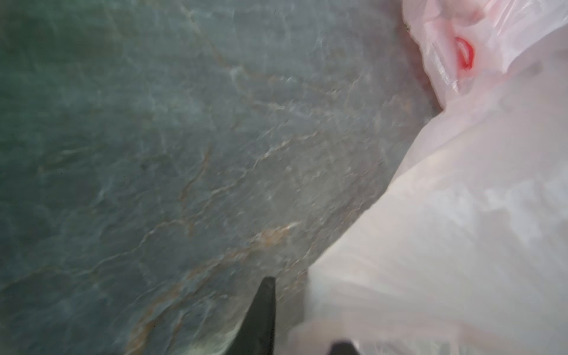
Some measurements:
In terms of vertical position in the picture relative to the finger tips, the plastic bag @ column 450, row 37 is further up.
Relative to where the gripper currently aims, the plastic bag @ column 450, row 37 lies 21 centimetres right and 12 centimetres up.
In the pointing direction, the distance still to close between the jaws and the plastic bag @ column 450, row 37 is 24 centimetres.
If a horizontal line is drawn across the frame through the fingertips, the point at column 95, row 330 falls below it.
